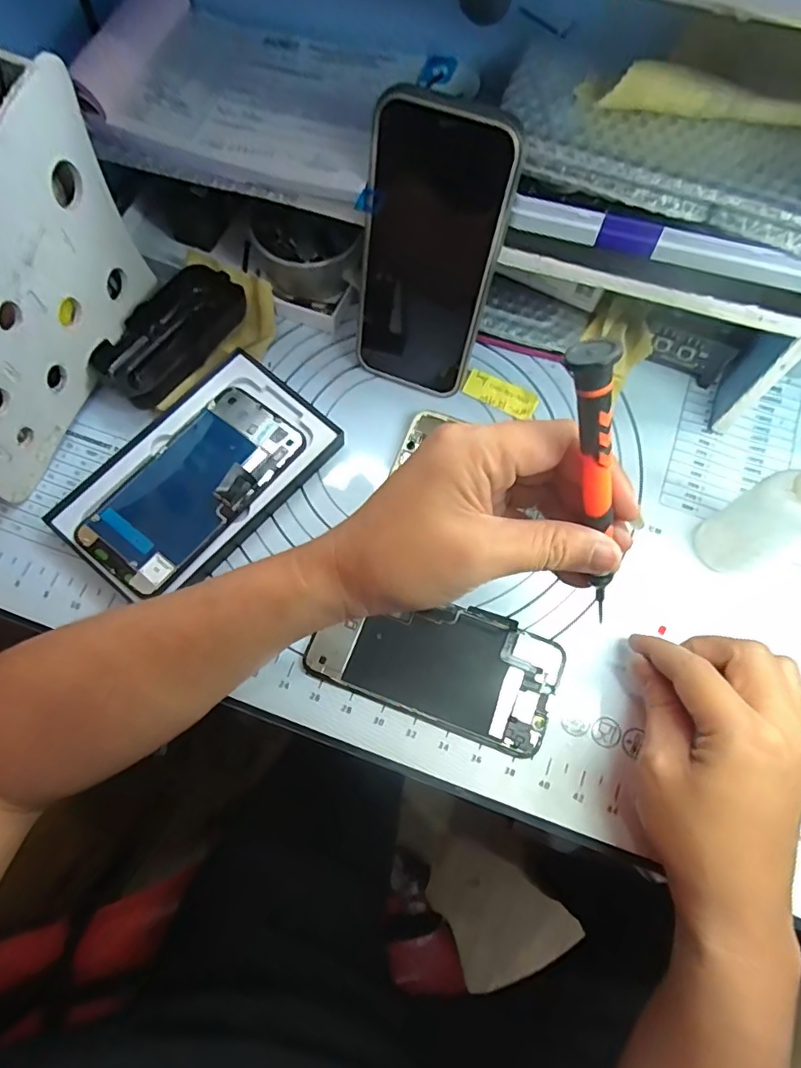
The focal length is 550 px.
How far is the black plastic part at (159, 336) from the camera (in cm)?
37.2
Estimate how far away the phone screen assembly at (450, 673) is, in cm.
32.5
